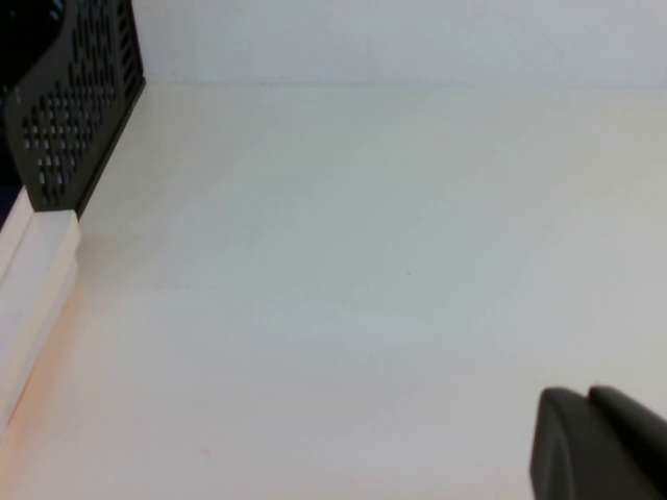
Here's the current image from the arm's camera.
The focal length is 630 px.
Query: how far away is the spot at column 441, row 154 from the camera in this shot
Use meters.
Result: 0.484 meters.
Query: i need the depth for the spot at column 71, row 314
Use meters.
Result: 0.349 meters.
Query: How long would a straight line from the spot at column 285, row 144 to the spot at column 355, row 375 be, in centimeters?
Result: 22.9 centimeters.
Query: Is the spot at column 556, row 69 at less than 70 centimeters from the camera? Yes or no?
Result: Yes.
